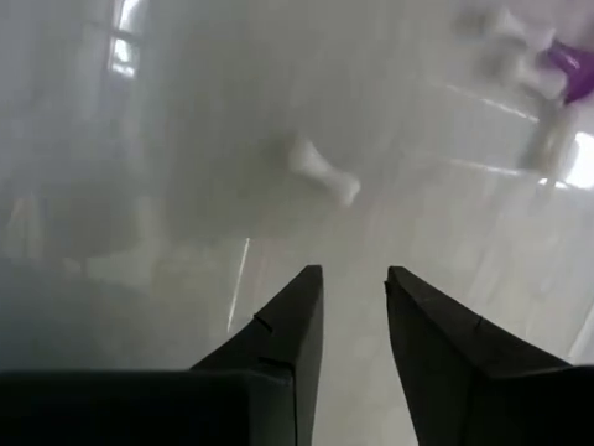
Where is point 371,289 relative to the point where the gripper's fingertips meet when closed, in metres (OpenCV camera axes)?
(0.009, 0.006, 0.036)

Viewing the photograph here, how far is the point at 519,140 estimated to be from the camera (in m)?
0.14

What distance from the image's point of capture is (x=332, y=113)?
0.394 feet

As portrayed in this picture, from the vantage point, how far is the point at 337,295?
0.14 m

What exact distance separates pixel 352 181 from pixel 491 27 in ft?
0.21

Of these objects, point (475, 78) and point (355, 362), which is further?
point (355, 362)

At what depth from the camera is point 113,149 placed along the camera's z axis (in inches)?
4.39

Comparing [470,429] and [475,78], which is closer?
[470,429]

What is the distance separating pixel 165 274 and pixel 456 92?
0.11m

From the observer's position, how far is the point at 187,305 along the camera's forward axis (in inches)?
5.17

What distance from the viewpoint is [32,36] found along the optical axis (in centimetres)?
9.9

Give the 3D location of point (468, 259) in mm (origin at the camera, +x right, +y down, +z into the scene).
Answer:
(65, 14, 149)

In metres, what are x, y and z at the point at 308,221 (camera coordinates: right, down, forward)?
(0.004, -0.001, 0.130)

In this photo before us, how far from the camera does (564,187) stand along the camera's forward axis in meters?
0.15

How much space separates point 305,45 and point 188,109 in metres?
0.04

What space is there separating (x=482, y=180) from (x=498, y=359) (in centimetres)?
9.4

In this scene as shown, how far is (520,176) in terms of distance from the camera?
0.14 m

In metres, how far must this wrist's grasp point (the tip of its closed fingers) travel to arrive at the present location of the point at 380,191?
0.04

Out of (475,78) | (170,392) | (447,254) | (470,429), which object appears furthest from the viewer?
(447,254)

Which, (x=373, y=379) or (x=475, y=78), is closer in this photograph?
(x=475, y=78)

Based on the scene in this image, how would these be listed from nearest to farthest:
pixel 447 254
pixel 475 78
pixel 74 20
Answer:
pixel 74 20
pixel 475 78
pixel 447 254

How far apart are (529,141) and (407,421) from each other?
0.12 m

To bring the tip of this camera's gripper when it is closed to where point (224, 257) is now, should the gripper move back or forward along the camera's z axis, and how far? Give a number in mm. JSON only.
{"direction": "forward", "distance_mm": 20}

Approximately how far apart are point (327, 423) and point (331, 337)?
0.04m

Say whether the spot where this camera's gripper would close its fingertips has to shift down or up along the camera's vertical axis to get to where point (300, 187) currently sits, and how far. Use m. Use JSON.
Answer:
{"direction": "up", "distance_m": 0.029}

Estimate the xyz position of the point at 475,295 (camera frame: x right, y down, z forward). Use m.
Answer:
(0.071, 0.029, 0.156)

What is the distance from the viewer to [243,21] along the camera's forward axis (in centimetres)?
10.7
